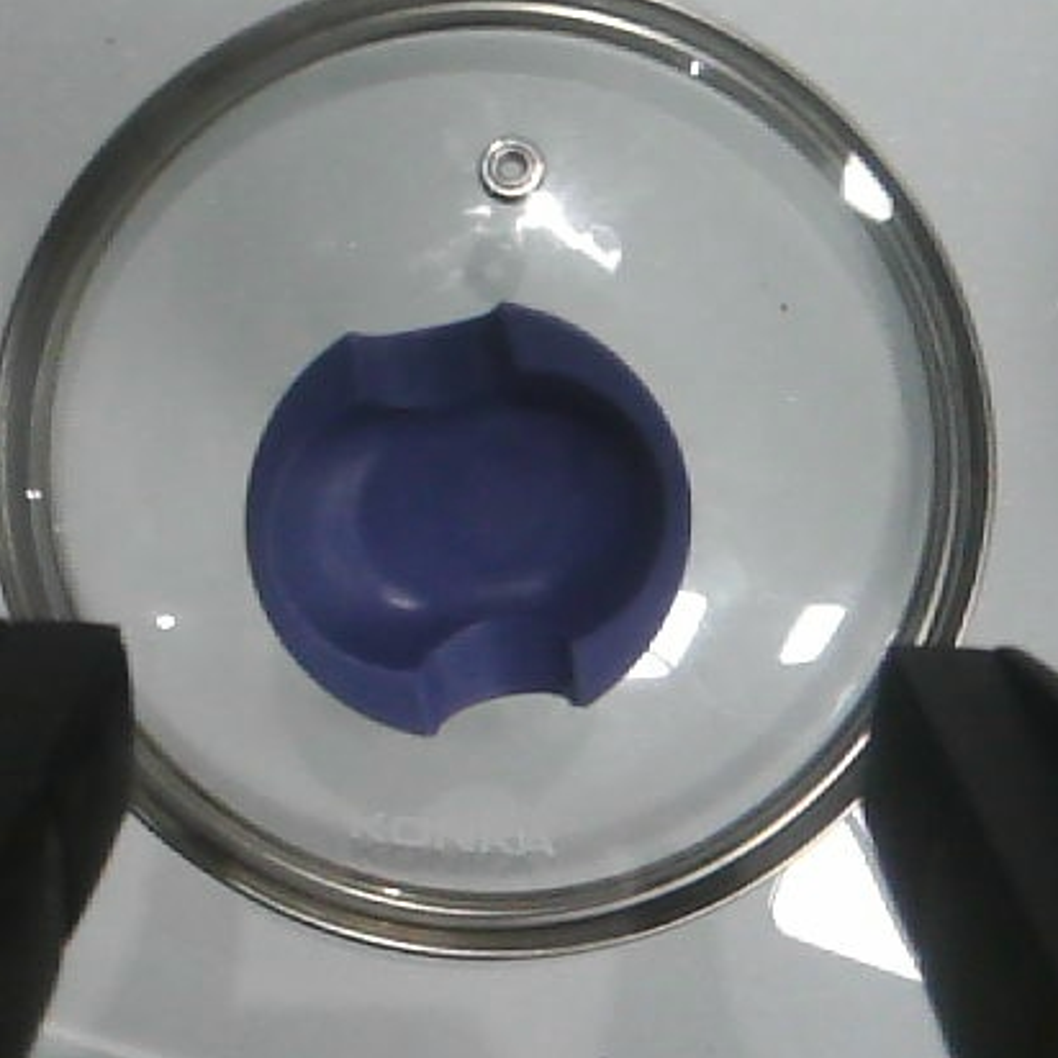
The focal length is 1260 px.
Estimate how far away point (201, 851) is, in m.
0.229
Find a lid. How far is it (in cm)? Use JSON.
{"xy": [486, 345], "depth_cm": 17.4}
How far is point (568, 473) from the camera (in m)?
0.180
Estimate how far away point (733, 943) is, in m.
0.235
